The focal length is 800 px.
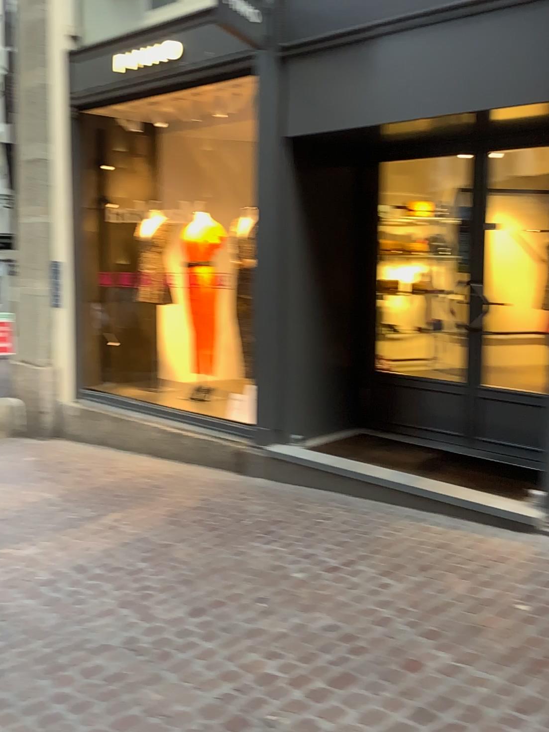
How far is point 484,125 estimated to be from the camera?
4408mm

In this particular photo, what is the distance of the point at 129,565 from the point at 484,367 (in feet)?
7.41

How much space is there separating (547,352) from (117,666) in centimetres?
260

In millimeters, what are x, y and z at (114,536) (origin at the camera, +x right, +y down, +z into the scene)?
(-898, 949, 4520)

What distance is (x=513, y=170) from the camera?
4282 mm

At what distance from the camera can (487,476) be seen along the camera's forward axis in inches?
191

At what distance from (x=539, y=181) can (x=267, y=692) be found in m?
2.86

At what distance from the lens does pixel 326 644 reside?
3.12 metres

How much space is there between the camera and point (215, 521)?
4720mm

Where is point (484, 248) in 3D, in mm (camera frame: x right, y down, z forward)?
(1193, -671, 4509)

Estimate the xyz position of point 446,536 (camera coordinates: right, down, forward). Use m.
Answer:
(0.91, 0.89, 4.27)

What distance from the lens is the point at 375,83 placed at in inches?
192

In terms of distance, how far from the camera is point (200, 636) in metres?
3.24

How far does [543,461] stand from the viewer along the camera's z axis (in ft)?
14.2

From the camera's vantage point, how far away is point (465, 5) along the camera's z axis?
437 cm
